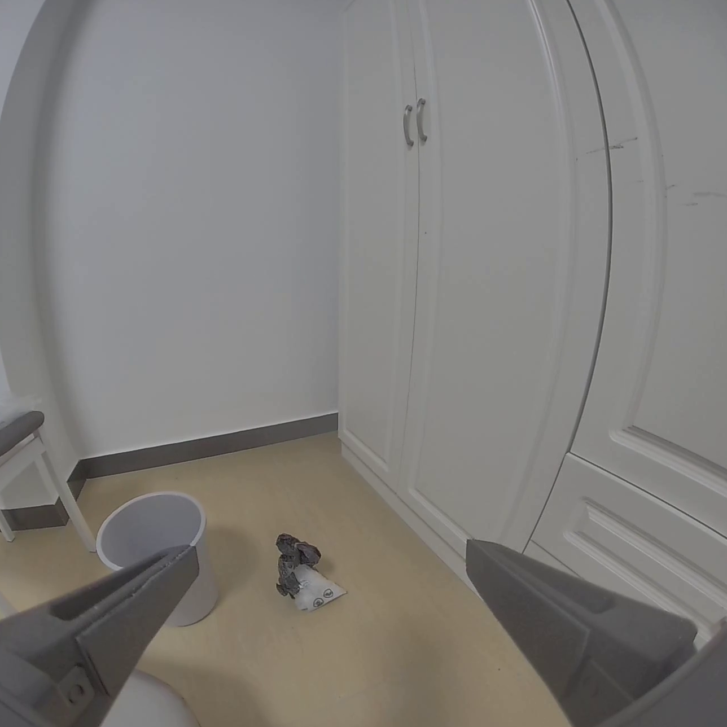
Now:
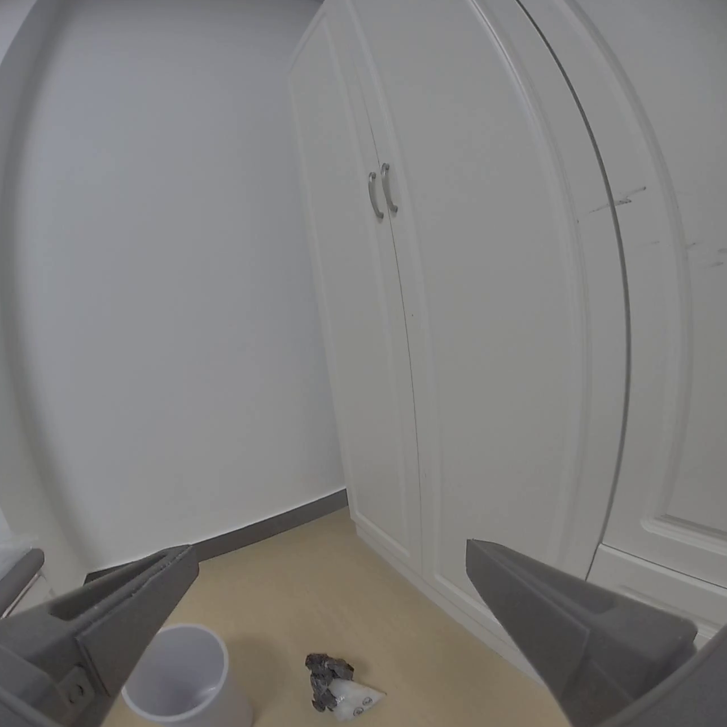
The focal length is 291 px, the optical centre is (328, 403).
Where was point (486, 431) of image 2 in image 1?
[476, 340]
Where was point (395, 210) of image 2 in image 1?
[425, 140]
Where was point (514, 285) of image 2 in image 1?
[516, 209]
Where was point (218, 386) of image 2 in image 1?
[232, 290]
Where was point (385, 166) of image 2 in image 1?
[422, 101]
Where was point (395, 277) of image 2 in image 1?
[415, 199]
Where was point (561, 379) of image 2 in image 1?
[546, 292]
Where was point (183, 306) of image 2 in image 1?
[209, 210]
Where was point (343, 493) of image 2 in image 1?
[334, 416]
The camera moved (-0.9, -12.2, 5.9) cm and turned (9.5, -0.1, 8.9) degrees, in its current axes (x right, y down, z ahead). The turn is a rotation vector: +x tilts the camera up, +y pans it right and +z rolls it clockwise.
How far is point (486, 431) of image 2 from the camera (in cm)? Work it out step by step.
In image 1: (476, 340)
Lens distortion: too large to triangulate
Depth ≈ 46.5 cm
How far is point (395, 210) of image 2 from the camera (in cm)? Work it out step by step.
In image 1: (425, 140)
Lens distortion: too large to triangulate
Depth ≈ 50.9 cm
